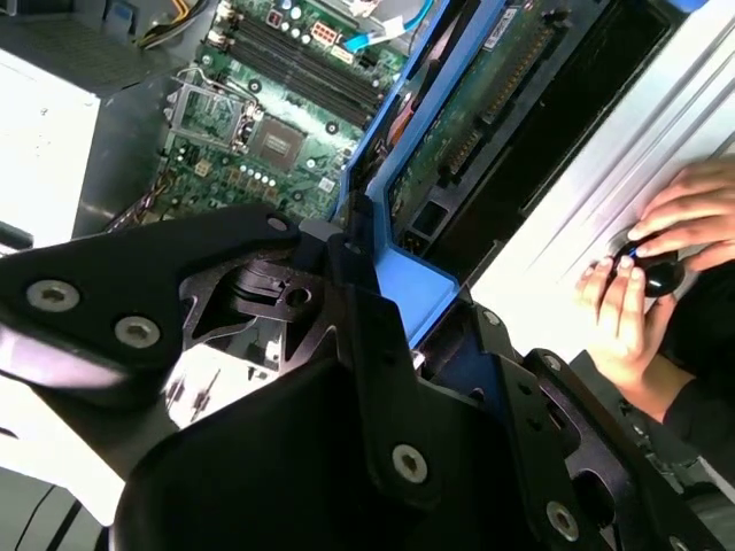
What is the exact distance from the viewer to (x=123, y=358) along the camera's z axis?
63 millimetres

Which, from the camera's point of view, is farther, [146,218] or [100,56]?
[146,218]

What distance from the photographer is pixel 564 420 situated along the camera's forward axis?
10.9 centimetres

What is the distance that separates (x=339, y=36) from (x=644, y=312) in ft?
1.338

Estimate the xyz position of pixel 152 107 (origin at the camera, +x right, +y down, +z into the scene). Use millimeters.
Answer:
(-166, -129, 351)

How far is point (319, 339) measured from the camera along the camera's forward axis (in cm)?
10.1

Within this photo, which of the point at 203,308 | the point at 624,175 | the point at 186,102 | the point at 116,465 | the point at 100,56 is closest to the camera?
the point at 116,465

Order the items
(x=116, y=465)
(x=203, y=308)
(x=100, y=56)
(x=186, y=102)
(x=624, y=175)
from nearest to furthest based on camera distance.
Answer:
(x=116, y=465), (x=203, y=308), (x=100, y=56), (x=186, y=102), (x=624, y=175)

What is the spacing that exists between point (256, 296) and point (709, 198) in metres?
0.466

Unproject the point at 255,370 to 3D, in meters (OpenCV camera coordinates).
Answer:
(-0.086, 0.076, 0.355)

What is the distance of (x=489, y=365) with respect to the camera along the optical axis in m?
0.105

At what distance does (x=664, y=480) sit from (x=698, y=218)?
0.425m

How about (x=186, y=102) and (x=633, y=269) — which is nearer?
(x=186, y=102)

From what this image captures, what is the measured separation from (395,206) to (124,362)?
10.4cm

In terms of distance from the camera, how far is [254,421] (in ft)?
0.222

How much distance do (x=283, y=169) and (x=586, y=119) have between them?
349mm

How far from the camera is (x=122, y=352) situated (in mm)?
64

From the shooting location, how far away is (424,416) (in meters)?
0.075

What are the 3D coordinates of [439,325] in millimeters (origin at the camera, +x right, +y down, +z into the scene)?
(21, 15, 133)

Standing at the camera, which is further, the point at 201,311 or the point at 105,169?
the point at 105,169

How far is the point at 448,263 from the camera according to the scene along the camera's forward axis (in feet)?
0.451

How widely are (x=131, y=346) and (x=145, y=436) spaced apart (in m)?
0.014

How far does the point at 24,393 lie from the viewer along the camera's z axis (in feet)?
0.207
